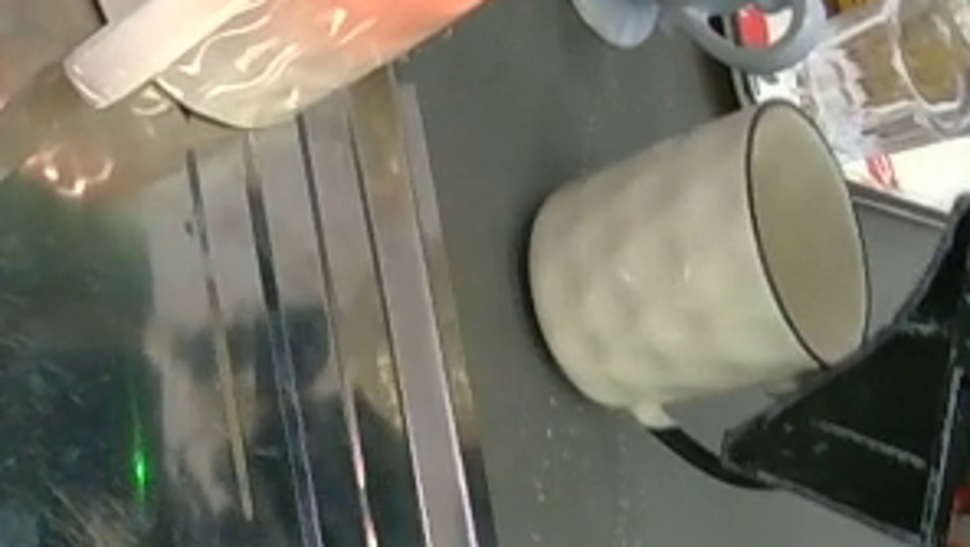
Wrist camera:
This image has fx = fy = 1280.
Input: Suppose the handle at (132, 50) is dragged straight away from the mug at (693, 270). Which way does it move in the camera's view, left or right?
Output: left
Input: If the image is covered over from the top downward, is the handle hidden before the mug?
Output: yes
Input: If a spotlight sweeping sideways lit the mug first and then the handle, which way was it moving, right or left?
Output: left
